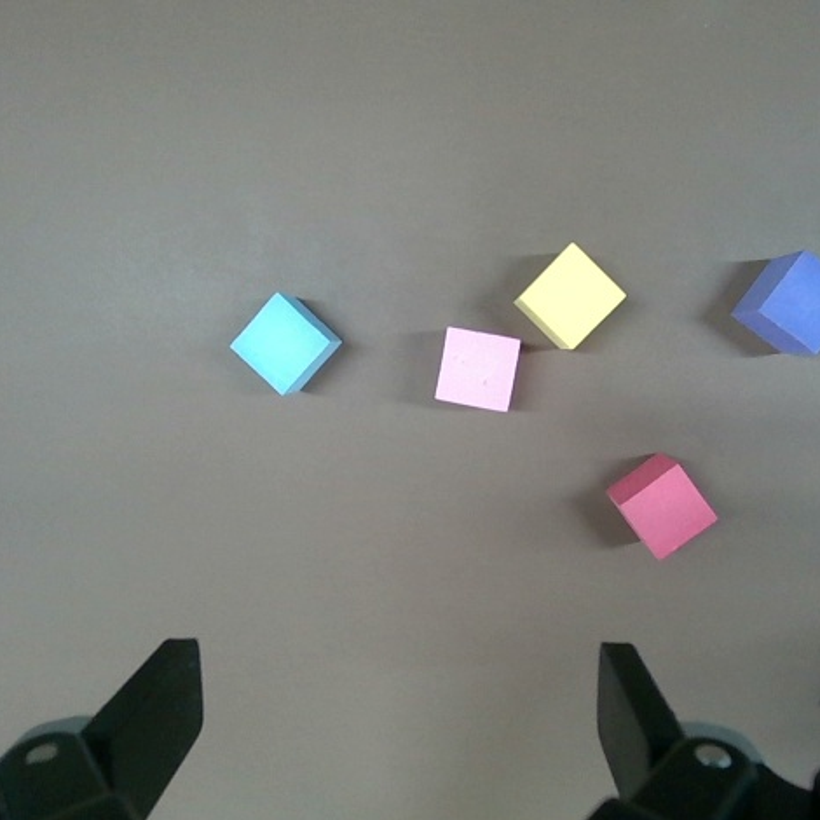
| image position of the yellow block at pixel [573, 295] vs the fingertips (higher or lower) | higher |
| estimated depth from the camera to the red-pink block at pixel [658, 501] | 56 centimeters |
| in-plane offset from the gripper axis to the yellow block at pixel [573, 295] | right 11 centimeters, up 13 centimeters |
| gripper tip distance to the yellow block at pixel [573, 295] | 42 centimeters |
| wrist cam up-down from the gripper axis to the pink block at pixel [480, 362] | up 8 centimeters |
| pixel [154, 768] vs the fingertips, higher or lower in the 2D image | lower |
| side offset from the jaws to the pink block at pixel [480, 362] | right 4 centimeters |
